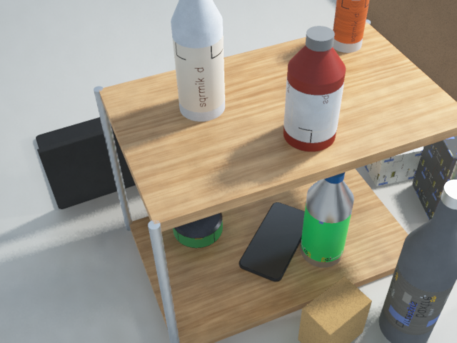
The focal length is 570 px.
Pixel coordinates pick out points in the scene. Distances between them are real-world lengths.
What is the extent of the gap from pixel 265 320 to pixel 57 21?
1019 mm

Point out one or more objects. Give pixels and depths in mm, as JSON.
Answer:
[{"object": "box", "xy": [335, 315], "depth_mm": 769}]

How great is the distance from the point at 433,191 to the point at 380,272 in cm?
17.7

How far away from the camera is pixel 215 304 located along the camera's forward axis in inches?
34.16

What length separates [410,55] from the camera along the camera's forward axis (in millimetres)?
1296

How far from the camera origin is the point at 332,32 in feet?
1.99

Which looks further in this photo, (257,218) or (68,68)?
(68,68)

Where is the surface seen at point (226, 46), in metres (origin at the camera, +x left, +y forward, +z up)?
(0.004, 1.394, 0.308)

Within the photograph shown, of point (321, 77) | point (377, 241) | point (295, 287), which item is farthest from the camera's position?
point (377, 241)

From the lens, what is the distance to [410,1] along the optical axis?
1242mm

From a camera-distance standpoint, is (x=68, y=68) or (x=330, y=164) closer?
(x=330, y=164)

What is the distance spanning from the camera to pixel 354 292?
0.79m

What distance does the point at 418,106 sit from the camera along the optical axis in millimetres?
741

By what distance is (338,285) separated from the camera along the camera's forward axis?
80.2 centimetres

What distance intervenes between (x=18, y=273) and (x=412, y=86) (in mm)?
681

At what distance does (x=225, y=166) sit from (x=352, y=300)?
10.99 inches

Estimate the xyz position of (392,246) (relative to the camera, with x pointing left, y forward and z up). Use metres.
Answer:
(-0.271, 0.939, -0.124)

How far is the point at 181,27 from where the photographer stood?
0.64 meters
